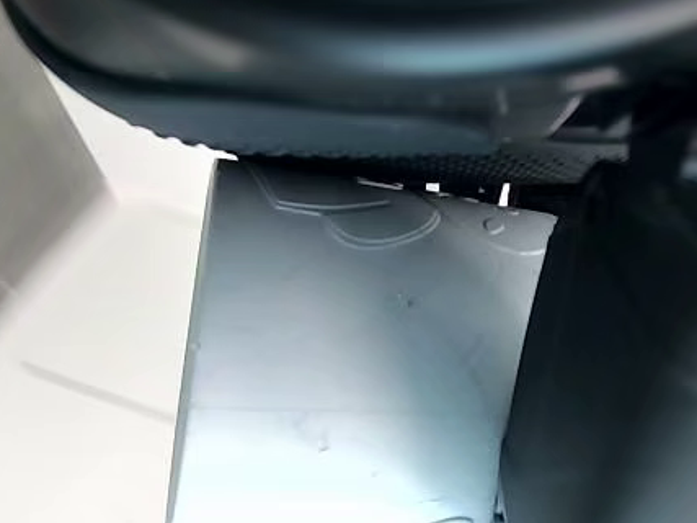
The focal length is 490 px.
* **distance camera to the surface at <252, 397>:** 7.8 centimetres
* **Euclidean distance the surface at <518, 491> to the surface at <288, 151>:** 6.1 centimetres
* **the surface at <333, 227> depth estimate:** 8.1 centimetres
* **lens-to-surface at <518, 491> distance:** 7.0 centimetres
